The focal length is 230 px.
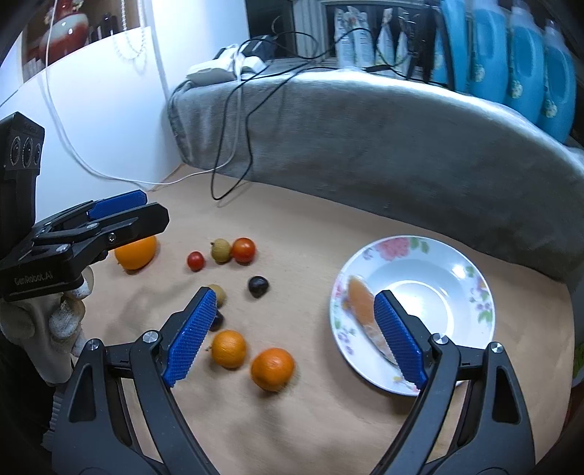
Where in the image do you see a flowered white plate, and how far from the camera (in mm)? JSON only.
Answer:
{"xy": [456, 270], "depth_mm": 206}

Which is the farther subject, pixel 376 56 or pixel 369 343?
pixel 376 56

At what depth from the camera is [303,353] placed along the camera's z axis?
0.634 ft

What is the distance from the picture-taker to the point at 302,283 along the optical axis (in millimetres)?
252

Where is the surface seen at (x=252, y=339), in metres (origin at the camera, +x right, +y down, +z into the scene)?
(-0.042, 0.111, 0.207)

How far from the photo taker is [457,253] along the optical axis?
21.2cm

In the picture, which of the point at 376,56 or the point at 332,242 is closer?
the point at 332,242

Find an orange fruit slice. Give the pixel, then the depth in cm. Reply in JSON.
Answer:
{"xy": [359, 301], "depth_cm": 20.0}

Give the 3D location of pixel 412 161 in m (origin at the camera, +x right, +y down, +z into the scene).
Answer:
(0.144, -0.084, 0.235)

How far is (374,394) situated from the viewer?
0.500 feet

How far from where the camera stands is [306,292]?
0.244 m

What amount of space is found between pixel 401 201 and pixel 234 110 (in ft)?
0.970

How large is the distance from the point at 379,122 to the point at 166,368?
0.924ft

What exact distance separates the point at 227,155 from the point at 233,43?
1.258 feet

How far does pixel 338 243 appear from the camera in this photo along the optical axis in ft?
0.947

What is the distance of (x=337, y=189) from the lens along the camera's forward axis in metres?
0.331

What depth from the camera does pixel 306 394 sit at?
0.162 meters

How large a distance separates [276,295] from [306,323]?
0.048 m

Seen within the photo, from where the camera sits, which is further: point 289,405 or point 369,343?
point 369,343
